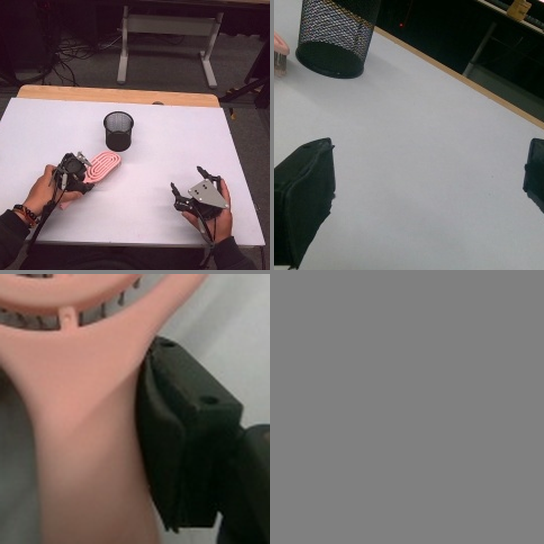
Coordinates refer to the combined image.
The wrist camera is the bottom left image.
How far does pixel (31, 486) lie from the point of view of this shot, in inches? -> about 4.2 inches
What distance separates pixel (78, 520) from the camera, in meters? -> about 0.078 meters
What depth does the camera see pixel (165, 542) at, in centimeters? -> about 11.4 centimeters
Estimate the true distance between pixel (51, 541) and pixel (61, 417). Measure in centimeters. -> about 2.2 centimeters
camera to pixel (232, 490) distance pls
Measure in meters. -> about 0.079 meters
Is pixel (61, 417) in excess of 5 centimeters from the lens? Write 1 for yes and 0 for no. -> 1
